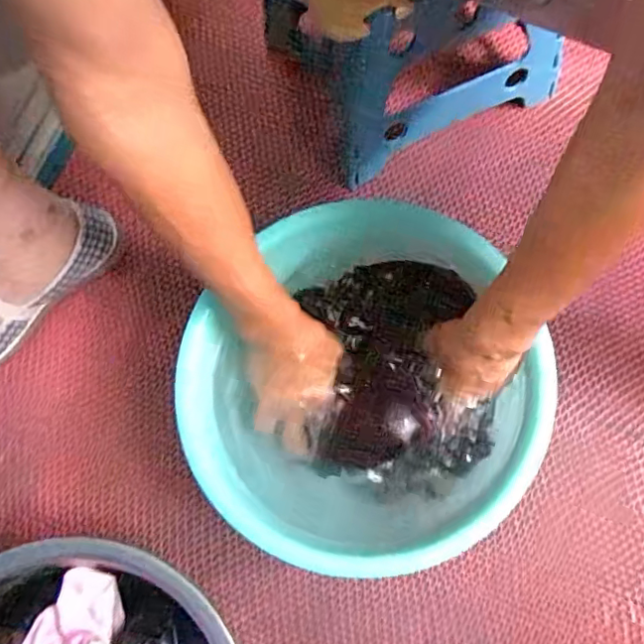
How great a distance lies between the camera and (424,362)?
1.672 feet

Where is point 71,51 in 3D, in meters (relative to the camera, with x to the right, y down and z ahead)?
(-0.117, -0.128, 0.293)

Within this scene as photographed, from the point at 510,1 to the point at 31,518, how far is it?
65.5 cm

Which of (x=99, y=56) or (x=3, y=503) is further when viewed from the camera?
(x=3, y=503)

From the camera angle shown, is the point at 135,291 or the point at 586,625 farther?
the point at 135,291

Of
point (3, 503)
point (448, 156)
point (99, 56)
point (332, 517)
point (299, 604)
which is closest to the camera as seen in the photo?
point (99, 56)

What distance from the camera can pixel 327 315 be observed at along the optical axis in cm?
55.0

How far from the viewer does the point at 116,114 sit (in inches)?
12.90

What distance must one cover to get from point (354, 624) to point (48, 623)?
284 mm

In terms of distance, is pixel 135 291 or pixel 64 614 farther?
pixel 135 291

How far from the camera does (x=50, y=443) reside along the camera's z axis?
0.646m

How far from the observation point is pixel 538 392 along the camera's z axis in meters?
0.469

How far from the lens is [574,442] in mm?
589

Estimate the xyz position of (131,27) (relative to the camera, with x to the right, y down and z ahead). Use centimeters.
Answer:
(-9.4, -14.6, 30.7)

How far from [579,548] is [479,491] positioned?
0.602ft

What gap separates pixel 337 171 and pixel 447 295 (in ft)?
0.726

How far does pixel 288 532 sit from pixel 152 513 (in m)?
0.203

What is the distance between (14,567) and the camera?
521 mm

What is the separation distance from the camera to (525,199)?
67.6 centimetres

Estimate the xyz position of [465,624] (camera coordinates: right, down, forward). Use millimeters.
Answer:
(147, 308, 542)

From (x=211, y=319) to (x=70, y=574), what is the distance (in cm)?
27.6

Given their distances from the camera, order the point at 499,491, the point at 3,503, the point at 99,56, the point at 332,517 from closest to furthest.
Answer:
the point at 99,56 → the point at 499,491 → the point at 332,517 → the point at 3,503

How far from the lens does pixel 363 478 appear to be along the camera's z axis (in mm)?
495
